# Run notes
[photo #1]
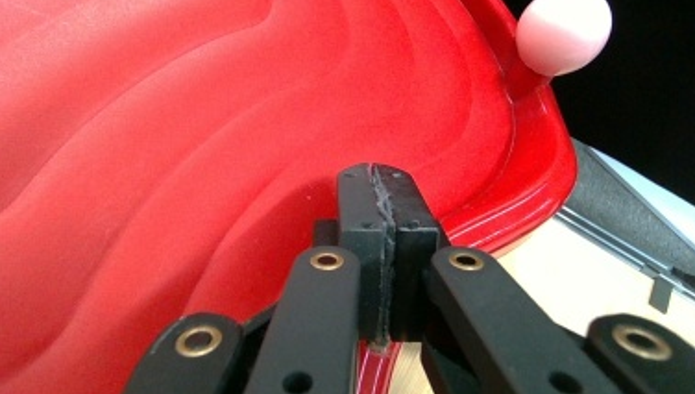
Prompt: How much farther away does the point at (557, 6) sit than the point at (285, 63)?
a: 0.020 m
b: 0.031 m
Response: b

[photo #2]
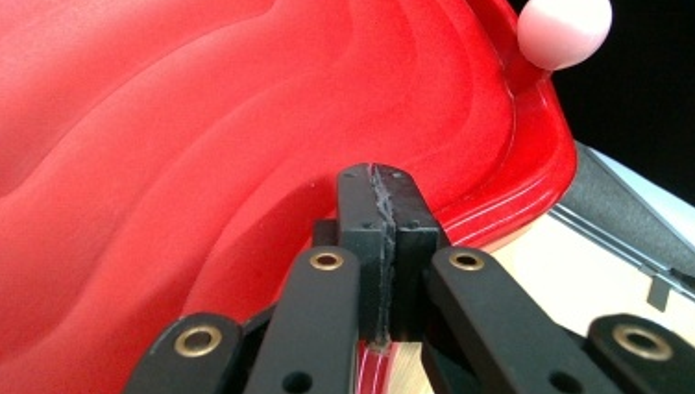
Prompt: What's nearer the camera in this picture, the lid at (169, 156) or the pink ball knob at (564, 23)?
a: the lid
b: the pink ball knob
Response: a

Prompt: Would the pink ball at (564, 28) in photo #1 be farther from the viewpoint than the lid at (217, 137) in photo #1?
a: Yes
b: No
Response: a

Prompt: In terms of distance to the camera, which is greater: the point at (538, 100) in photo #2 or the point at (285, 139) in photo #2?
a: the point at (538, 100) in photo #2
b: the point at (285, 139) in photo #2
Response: a

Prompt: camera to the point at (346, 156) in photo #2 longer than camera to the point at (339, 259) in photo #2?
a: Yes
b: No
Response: a

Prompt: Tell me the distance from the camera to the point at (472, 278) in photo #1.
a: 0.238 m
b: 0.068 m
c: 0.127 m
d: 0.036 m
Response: b

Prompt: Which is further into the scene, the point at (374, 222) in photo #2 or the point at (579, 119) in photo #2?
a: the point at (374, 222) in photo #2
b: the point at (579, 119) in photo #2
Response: b

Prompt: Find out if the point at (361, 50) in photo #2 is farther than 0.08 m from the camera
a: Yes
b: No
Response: a

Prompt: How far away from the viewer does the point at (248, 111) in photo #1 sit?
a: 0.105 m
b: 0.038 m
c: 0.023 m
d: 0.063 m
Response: a

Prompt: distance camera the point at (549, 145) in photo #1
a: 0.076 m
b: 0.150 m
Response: b

